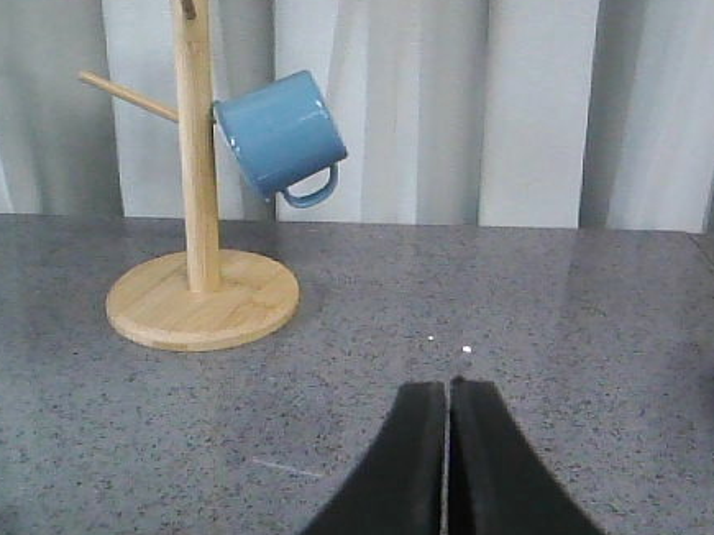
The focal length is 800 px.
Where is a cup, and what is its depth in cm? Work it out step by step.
Position in the image: (279, 132)
Endpoints: (240, 165), (333, 123)
Span in the image = sqrt((333 - 240)^2 + (165 - 123)^2) = 102 px
True span: about 6.5 cm
Distance = focal length * true span / span in the image = 800 * 6.5 / 102 = 51.0 cm
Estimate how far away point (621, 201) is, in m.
0.770
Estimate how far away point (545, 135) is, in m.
0.716
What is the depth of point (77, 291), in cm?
59.1
